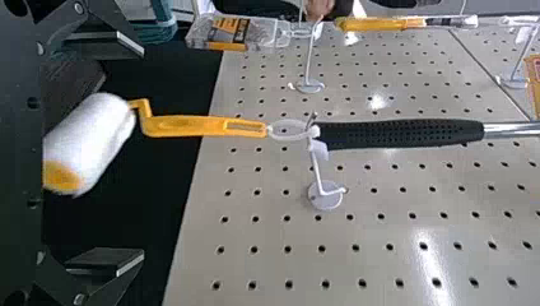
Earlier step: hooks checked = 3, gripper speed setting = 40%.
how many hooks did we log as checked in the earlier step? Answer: 3 hooks were logged as checked.
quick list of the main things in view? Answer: paint roller, pegboard, hooks, black grip, packaged item, fingertips
Which object lies further away from the lens, the surface at (456, 126) or the surface at (57, 18)? Answer: surface at (456, 126)
nearer the camera? the surface at (157, 249) or the point at (85, 144) Answer: point at (85, 144)
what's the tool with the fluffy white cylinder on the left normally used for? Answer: spreading paint on surfaces
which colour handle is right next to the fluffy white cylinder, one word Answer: Yellow
